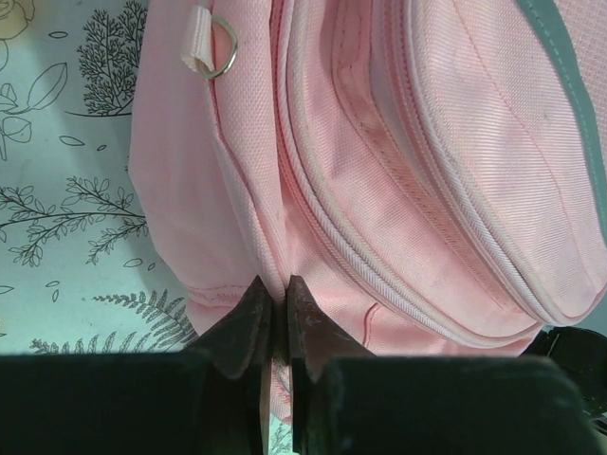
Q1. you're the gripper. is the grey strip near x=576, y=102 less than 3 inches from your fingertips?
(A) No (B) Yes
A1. A

